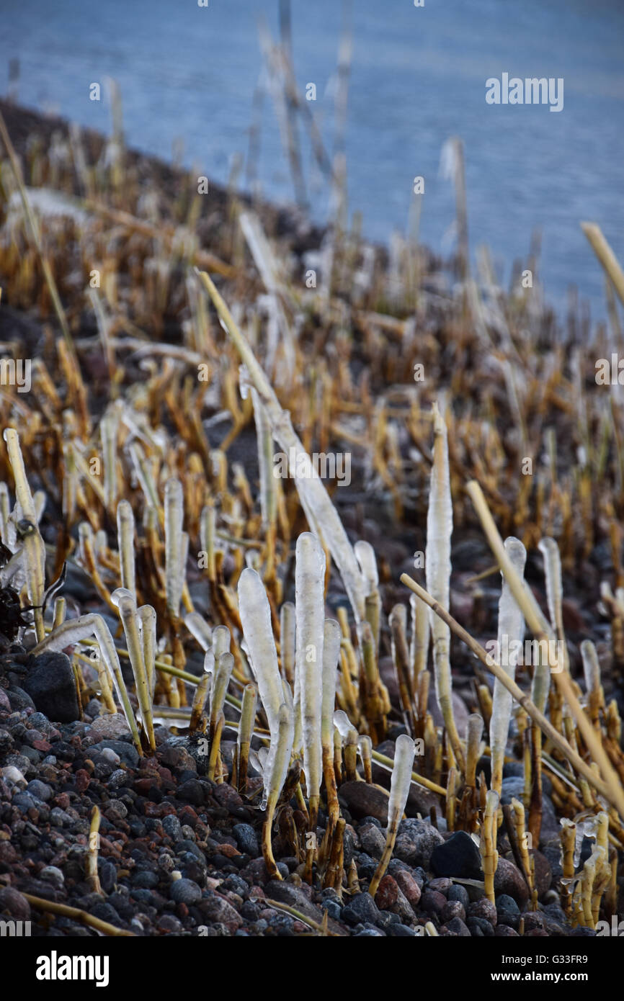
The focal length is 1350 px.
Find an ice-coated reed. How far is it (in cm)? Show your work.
Location: (310, 654)
Edge pixels: (308, 531), (313, 828)
Apparent size = √((313 − 308)² + (828 − 531)²) = 297 px
Physical size ≈ 15.5 cm
Depth = focal length × physical size ÷ apparent size = 1350 × 15.5 ÷ 297 = 70.5 cm
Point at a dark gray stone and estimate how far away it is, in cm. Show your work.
Location: (53, 687)
Edge pixels: (39, 654), (67, 721)
Apparent size = √((67 − 39)² + (721 − 654)²) = 73 px
Physical size ≈ 4.2 cm
Depth = focal length × physical size ÷ apparent size = 1350 × 4.2 ÷ 73 = 77.7 cm
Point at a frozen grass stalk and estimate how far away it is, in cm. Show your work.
Location: (439, 572)
Edge pixels: (434, 405), (461, 765)
Apparent size = √((461 − 434)² + (765 − 405)²) = 361 px
Physical size ≈ 21.1 cm
Depth = focal length × physical size ÷ apparent size = 1350 × 21.1 ÷ 361 = 78.9 cm
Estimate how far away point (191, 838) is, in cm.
69.6
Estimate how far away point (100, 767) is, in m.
0.722
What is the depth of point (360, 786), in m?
0.772
